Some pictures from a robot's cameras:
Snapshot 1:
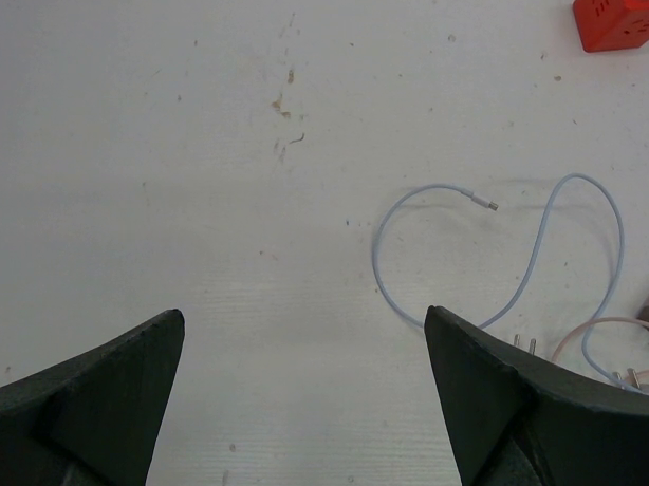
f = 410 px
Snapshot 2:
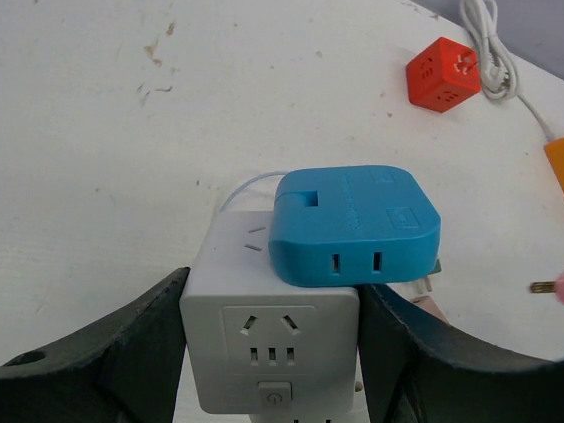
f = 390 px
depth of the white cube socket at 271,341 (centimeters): 13
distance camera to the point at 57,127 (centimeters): 30
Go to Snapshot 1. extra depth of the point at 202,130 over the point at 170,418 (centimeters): 6
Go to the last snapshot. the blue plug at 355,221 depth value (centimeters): 12
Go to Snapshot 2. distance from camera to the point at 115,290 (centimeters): 29
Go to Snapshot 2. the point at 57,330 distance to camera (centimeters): 27
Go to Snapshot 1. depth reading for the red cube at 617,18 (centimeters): 35
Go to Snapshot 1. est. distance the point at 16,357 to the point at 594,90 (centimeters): 56
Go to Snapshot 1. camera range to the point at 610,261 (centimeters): 34
